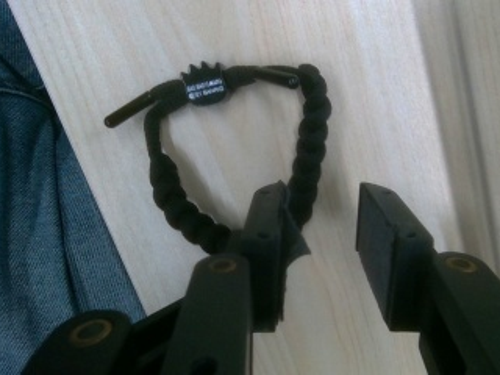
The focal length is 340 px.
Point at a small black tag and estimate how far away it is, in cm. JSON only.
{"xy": [203, 80], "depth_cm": 11.4}
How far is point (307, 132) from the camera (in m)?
0.117
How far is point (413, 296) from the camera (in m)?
0.075
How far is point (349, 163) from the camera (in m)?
0.125
